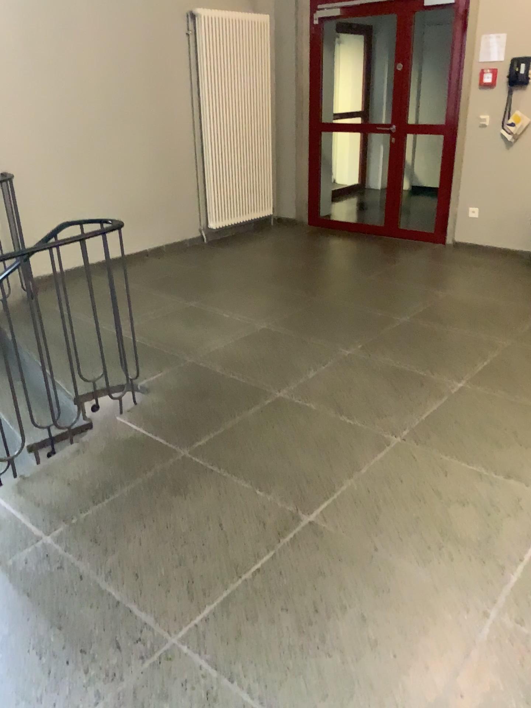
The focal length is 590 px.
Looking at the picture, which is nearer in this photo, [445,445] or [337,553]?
[337,553]

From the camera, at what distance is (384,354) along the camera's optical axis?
3.48 metres

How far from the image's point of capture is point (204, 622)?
1.78 metres

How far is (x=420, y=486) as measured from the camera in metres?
2.35

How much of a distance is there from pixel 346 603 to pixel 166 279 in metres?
3.57

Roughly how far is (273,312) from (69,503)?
2.21 metres

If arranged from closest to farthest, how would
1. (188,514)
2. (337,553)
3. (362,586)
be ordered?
(362,586) → (337,553) → (188,514)

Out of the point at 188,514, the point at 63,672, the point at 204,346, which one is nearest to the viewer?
the point at 63,672

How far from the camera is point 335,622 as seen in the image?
69.5 inches

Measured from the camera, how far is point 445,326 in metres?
3.87

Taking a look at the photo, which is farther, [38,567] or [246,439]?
[246,439]

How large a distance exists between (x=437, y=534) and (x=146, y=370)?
187cm

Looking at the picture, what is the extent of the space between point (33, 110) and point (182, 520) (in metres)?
3.70

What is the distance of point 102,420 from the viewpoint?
2836 mm

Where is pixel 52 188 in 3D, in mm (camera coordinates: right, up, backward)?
(-1724, 1287, -4797)

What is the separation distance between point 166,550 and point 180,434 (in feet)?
2.47

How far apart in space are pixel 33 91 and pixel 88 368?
2.52 metres

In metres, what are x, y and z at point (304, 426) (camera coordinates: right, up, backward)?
(0.19, -0.38, -2.79)

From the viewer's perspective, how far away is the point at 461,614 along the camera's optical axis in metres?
1.78

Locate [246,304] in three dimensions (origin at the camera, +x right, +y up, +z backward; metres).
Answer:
(-0.13, 0.31, -4.34)

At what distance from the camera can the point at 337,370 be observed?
3.30 metres

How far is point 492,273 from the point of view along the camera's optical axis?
16.2 ft

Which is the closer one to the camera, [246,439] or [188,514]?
[188,514]
